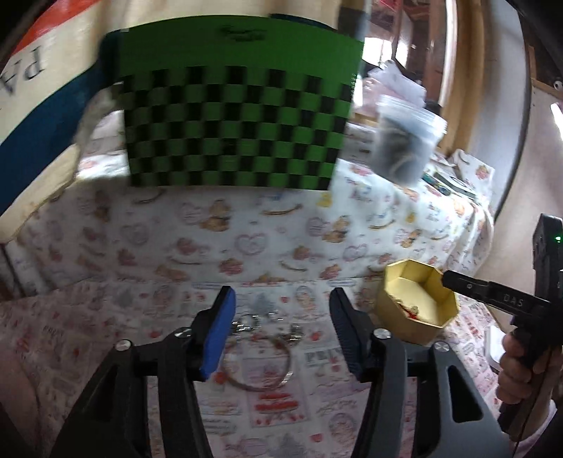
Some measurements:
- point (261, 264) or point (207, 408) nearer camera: Point (207, 408)
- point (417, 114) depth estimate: 177 millimetres
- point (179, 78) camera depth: 102 millimetres
